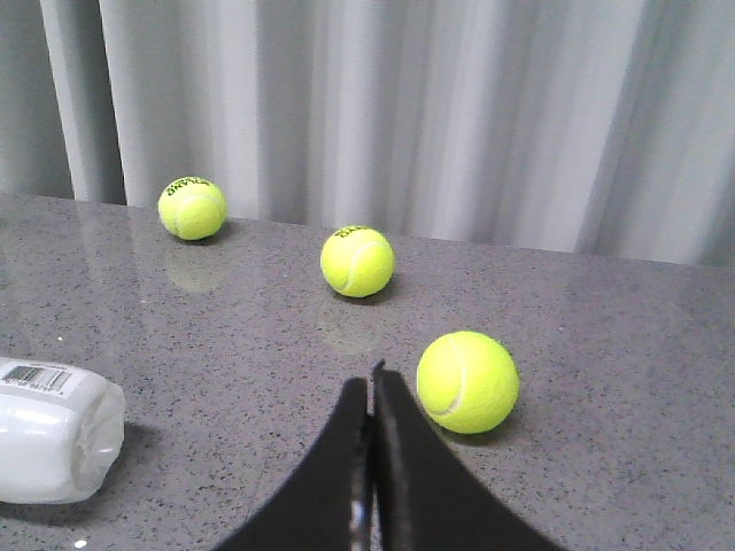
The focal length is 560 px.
Q1. I'm curious how wide the ball located at 467,381 is. Tell me briefly.
A1. That'd be about 0.066 metres.

Q2. Depth of the ball located at 467,381 from the viewer? Tell me briefly.
A2. It's about 0.353 metres away.

